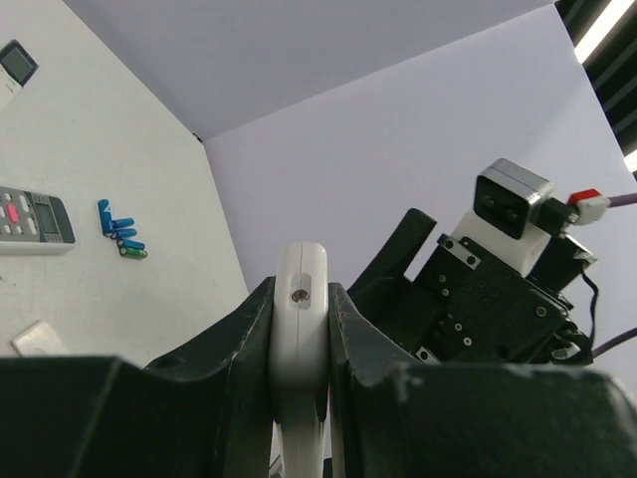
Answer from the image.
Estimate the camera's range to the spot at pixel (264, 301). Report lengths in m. About 0.113 m
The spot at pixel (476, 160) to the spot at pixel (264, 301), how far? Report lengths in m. About 0.881 m
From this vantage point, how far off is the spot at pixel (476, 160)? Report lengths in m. About 0.883 m
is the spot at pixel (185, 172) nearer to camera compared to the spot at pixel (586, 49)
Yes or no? Yes
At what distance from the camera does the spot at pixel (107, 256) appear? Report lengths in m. About 0.417 m
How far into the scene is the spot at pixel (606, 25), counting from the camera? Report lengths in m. About 2.064 m
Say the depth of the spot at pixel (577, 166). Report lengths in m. About 0.845 m
